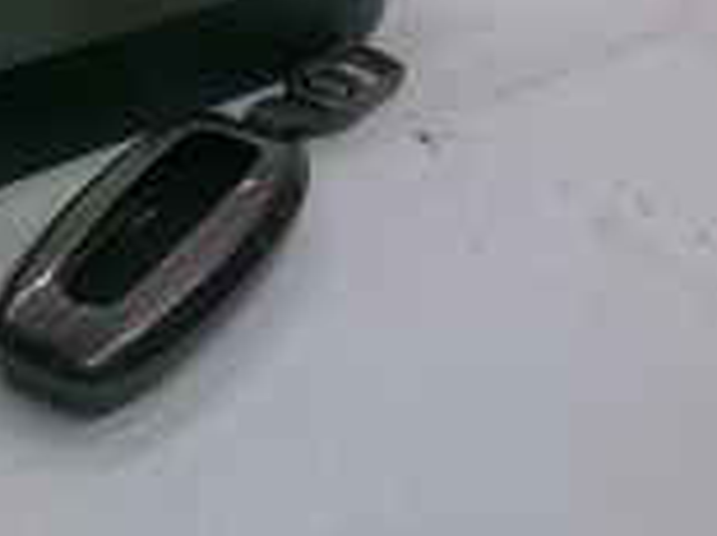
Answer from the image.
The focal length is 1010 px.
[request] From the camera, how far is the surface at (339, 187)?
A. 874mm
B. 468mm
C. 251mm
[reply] C.
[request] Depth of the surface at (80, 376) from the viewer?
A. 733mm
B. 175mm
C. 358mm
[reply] B.
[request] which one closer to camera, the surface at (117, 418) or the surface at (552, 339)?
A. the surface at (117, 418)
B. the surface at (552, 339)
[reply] A.
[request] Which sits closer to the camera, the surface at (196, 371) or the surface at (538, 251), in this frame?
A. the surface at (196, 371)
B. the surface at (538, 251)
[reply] A.
